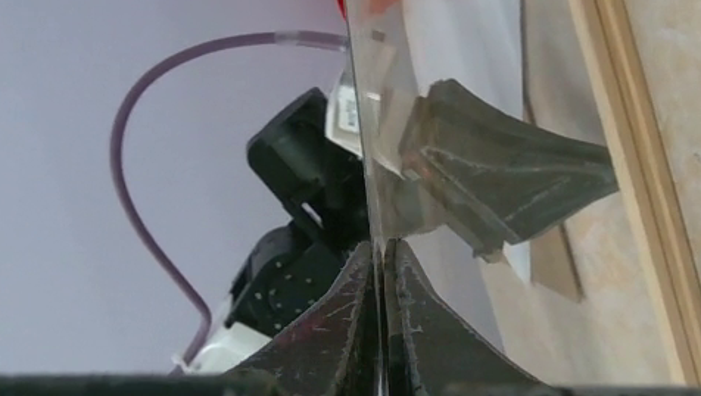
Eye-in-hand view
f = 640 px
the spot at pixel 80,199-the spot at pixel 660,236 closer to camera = spot at pixel 660,236
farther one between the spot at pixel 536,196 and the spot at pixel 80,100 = spot at pixel 80,100
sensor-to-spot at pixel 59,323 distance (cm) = 80.3
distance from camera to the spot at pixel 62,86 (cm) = 78.2
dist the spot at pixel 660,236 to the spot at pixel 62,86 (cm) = 69.4
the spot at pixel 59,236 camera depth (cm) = 79.5
